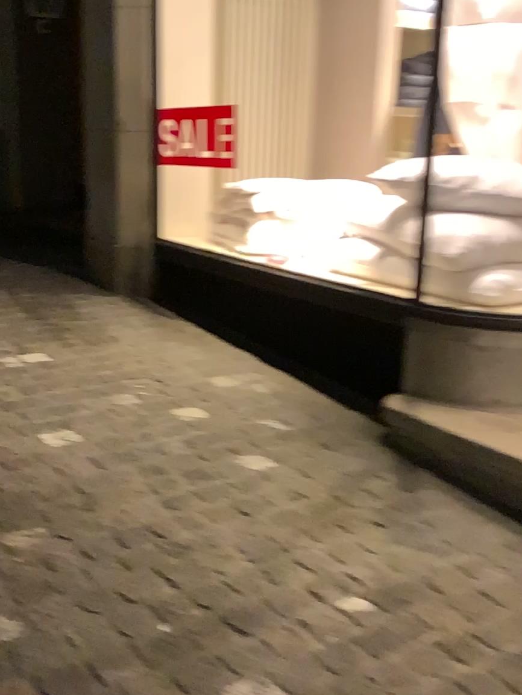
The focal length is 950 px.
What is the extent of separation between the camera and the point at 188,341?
3987 millimetres

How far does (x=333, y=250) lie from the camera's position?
12.2 ft

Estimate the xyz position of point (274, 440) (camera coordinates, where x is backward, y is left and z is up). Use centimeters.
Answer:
(-298, -4, -29)

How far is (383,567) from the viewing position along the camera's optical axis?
226 centimetres

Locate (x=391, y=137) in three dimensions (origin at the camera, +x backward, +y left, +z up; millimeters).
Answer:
(-4705, -639, 1022)

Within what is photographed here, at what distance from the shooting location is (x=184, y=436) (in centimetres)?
297

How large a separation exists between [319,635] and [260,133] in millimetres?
3303

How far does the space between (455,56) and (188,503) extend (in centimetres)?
236

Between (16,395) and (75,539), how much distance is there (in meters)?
1.03

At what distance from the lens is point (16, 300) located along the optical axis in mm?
4394

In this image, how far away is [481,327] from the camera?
2956 mm

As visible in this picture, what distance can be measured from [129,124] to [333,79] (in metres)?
1.09

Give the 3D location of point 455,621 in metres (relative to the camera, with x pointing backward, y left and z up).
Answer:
(-2.04, -0.42, -0.60)

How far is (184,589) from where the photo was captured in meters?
2.12

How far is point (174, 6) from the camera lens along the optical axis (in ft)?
14.6

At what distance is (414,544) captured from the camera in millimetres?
2373
